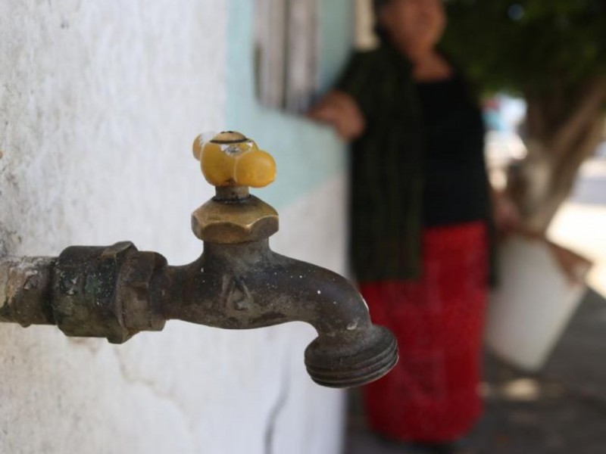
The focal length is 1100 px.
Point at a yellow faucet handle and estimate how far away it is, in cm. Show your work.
Pixel: (233, 160)
Endpoints: (192, 147), (275, 174)
Apparent size = √((275 - 192)² + (174 - 147)²) = 87 px
Actual size ≈ 2.7 cm
Depth = focal length × actual size / apparent size = 1100 × 2.7 / 87 = 34.1 cm
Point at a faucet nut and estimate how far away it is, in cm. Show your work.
Pixel: (105, 291)
Endpoints: (54, 293), (152, 293)
Apparent size = 152 - 54 = 98 px
Actual size ≈ 3.1 cm
Depth = focal length × actual size / apparent size = 1100 × 3.1 / 98 = 34.8 cm
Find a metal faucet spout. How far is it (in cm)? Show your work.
Pixel: (283, 300)
Endpoints: (172, 268), (397, 355)
Apparent size = √((397 - 172)² + (355 - 268)²) = 241 px
Actual size ≈ 7.6 cm
Depth = focal length × actual size / apparent size = 1100 × 7.6 / 241 = 34.7 cm
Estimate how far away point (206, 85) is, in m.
0.466
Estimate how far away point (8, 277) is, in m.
0.343
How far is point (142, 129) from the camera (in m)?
0.409
